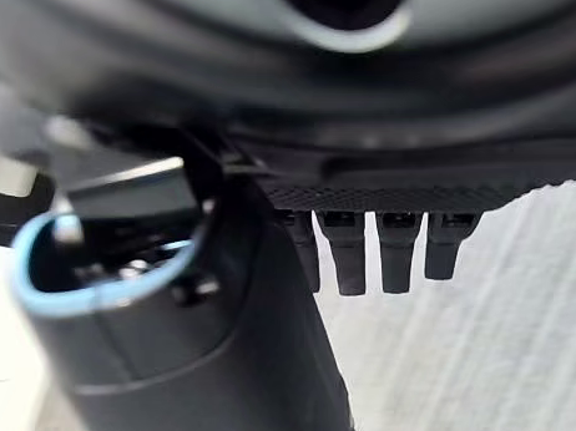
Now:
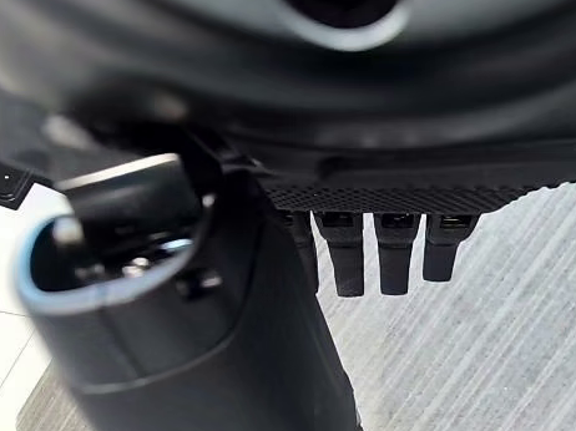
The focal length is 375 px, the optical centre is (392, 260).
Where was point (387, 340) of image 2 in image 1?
[382, 338]
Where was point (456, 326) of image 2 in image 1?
[449, 312]
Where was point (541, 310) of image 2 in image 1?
[528, 280]
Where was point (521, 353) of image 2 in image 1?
[516, 325]
